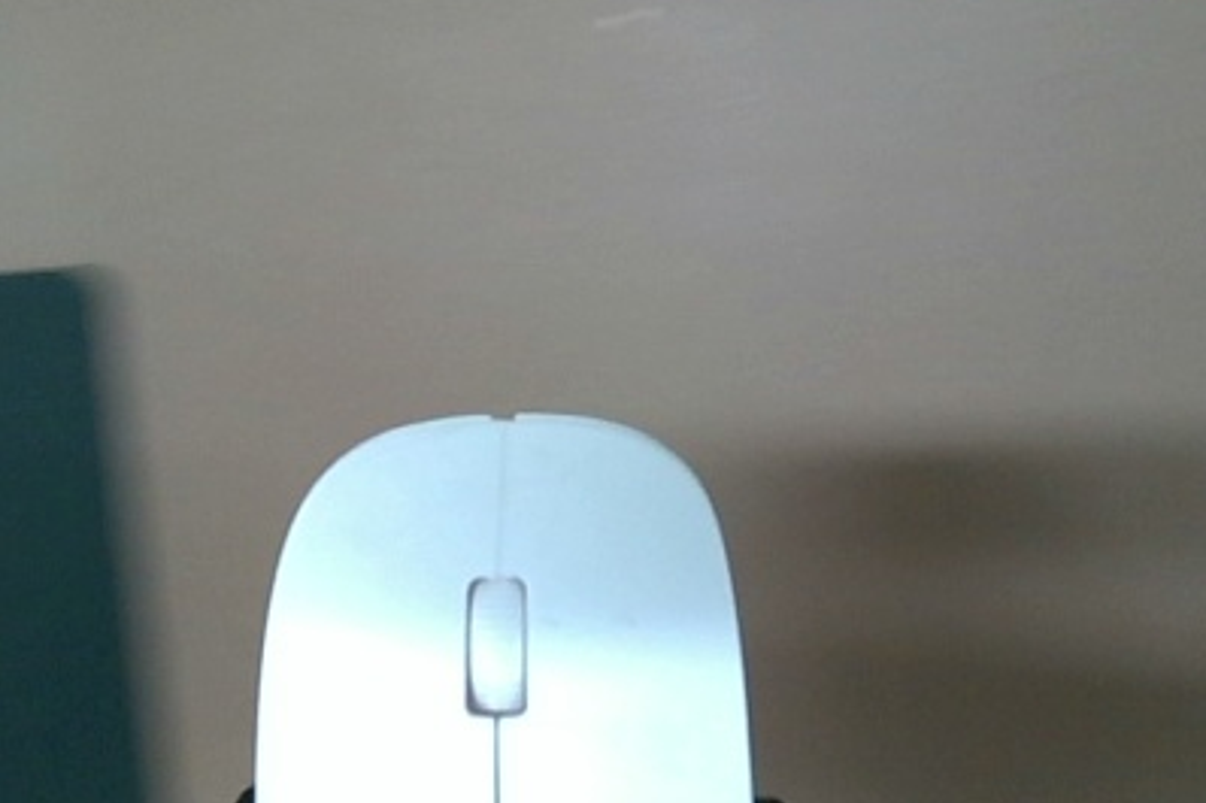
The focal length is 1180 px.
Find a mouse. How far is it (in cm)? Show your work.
Pixel: (507, 768)
Edges: (256, 766), (749, 766)
Size in pixels = 749 - 256 = 493 px
Actual size ≈ 5.8 cm
Depth = focal length * actual size / size in pixels = 1180 * 5.8 / 493 = 13.9 cm
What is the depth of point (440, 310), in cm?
33.6
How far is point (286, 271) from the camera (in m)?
0.35
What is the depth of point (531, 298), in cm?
32.9
